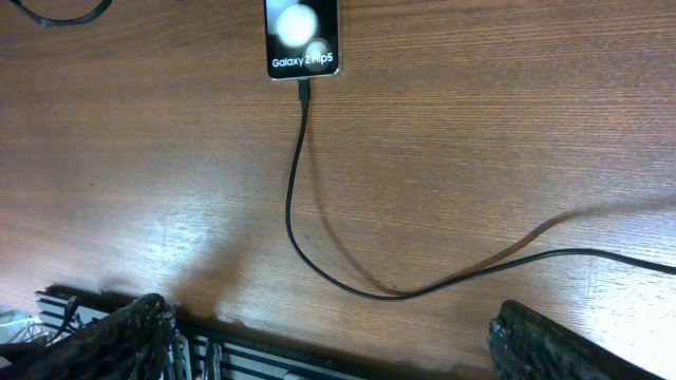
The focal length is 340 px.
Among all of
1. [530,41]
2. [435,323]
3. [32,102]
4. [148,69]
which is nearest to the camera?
[530,41]

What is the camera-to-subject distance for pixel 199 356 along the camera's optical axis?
1.306ft

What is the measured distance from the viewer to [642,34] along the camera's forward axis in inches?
8.75

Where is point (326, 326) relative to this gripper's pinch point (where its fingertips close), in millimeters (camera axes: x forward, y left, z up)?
(258, 8, -107)

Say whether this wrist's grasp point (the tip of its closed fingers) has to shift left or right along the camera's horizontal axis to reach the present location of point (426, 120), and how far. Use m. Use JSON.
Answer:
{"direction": "right", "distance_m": 0.075}

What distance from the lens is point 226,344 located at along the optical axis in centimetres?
38.3

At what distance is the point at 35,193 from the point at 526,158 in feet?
2.047

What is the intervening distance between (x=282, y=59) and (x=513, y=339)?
11.25 inches

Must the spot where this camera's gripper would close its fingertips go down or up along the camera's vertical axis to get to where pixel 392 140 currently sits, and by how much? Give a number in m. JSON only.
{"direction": "up", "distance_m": 0.076}

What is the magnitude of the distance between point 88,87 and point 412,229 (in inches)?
16.43

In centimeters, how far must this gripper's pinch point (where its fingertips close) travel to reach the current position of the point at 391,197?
21.6

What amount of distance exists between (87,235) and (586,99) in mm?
579

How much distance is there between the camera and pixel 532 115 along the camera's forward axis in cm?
25.3

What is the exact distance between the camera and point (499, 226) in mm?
275

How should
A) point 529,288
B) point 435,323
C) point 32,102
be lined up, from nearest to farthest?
1. point 529,288
2. point 435,323
3. point 32,102

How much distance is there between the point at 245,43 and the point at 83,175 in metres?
0.297

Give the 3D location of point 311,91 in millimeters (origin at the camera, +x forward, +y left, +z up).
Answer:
(312, 22, 89)

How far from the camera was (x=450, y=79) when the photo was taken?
268 millimetres

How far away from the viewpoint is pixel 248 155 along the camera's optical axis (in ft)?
1.143

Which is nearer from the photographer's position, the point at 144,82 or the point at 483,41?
the point at 483,41

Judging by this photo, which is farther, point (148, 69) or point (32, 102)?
point (32, 102)

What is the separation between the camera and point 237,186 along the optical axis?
0.360 m

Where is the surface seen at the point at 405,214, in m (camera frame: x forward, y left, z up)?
(0.301, -0.061, -0.022)

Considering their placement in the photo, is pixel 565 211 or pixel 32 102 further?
pixel 32 102

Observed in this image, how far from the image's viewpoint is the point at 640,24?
0.222 meters

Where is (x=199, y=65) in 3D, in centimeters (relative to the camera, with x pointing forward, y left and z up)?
(35.0, 13.9, 12.7)

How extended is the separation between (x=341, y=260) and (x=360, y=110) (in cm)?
14.2
